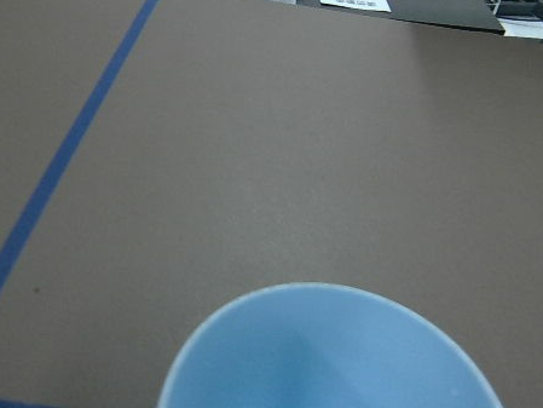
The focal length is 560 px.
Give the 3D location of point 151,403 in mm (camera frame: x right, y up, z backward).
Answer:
(-49, -82, -233)

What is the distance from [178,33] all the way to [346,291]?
33.3 cm

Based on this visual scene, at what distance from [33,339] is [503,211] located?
0.272 meters

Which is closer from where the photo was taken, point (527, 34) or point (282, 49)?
point (282, 49)

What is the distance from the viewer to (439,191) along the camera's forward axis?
1.150 feet

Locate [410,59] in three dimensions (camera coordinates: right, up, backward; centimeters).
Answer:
(11.7, 12.1, -46.5)

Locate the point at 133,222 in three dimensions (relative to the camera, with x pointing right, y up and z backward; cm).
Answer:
(-7.4, -1.0, -30.0)

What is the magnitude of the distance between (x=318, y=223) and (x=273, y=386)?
0.475 ft

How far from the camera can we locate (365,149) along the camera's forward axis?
0.372 m

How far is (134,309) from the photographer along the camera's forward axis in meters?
0.263

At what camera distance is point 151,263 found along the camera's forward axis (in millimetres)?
283

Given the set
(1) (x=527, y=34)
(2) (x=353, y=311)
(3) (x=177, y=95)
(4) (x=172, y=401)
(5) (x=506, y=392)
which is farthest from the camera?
(1) (x=527, y=34)

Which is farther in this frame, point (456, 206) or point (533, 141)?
point (533, 141)

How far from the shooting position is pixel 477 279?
30.4 centimetres

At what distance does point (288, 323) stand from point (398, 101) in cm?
28.1

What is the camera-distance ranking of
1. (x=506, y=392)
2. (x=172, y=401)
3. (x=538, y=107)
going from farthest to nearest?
(x=538, y=107) > (x=506, y=392) > (x=172, y=401)

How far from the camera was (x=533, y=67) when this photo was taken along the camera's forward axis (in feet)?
1.589

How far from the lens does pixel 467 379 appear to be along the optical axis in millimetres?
163

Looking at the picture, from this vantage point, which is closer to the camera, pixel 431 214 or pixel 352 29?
pixel 431 214

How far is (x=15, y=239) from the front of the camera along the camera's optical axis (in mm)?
282

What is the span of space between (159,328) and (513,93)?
0.343 metres

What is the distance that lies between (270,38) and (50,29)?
0.175 metres

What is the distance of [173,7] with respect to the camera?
47.6 centimetres
